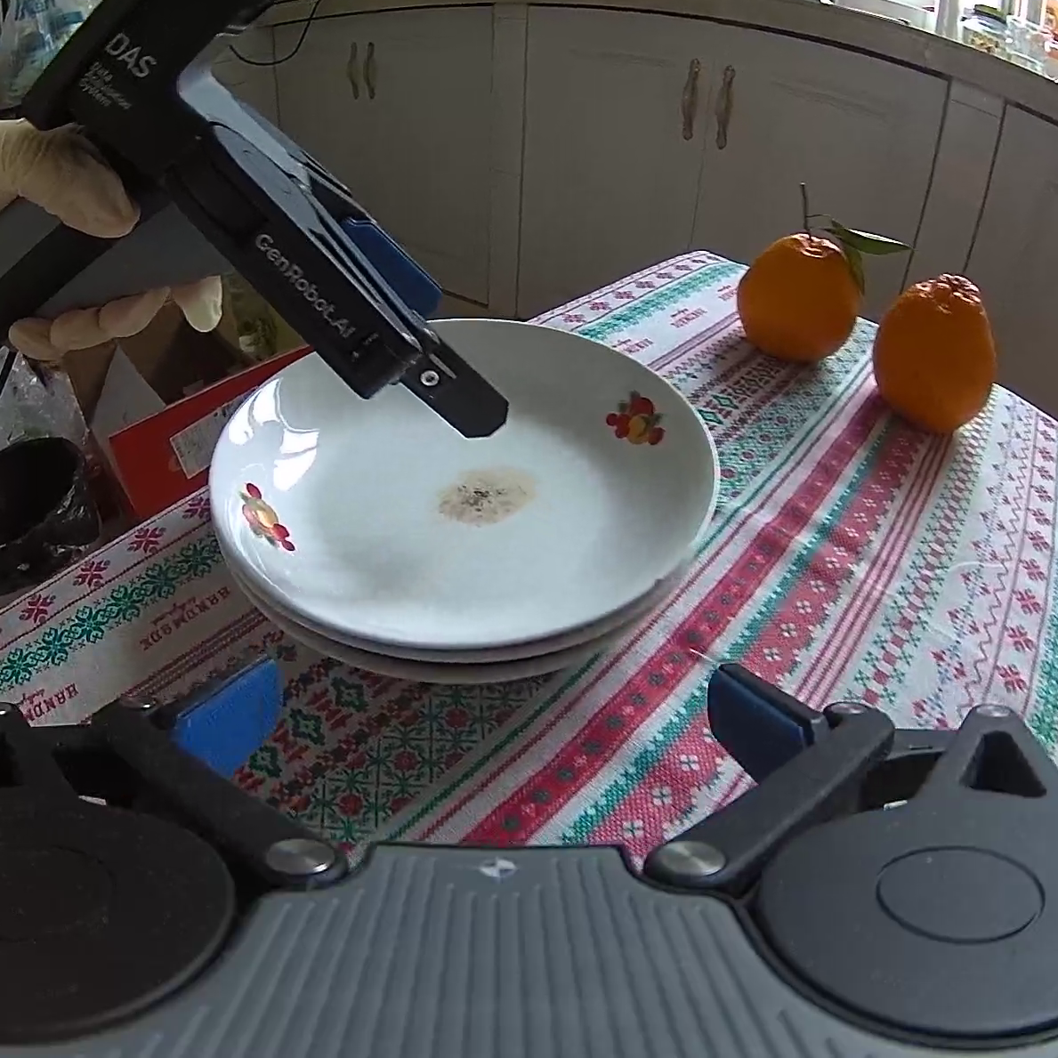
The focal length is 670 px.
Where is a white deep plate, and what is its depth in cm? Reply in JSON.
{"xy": [378, 525], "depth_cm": 24.3}
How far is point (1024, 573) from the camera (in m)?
0.252
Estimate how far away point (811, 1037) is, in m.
0.034
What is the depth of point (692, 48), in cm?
82.5
